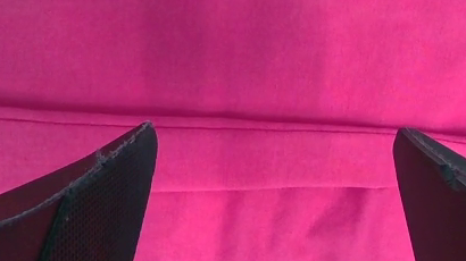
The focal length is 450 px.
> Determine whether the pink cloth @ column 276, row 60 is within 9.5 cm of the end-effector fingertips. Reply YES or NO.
YES
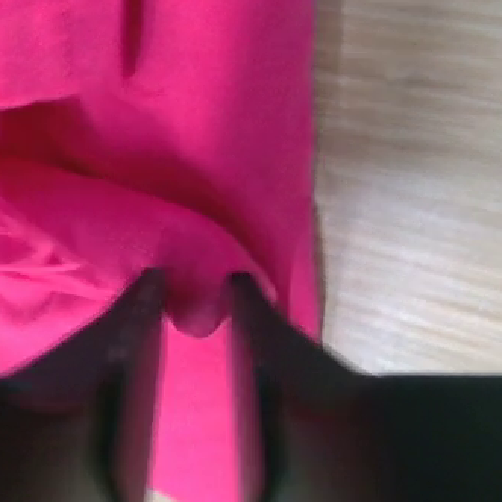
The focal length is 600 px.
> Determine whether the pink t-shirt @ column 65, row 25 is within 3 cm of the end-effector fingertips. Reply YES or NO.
NO
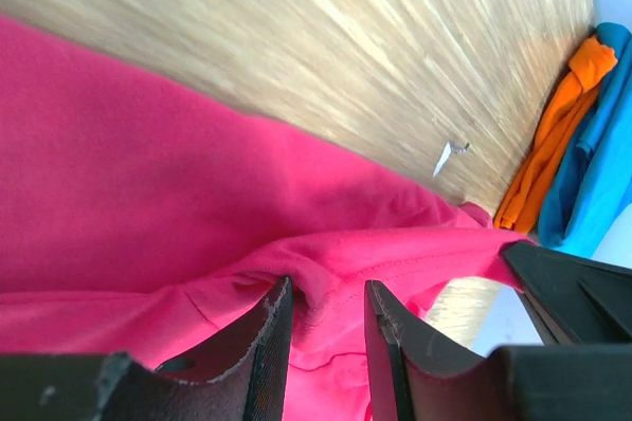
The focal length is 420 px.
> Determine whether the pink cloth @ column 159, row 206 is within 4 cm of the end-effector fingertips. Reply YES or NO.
NO
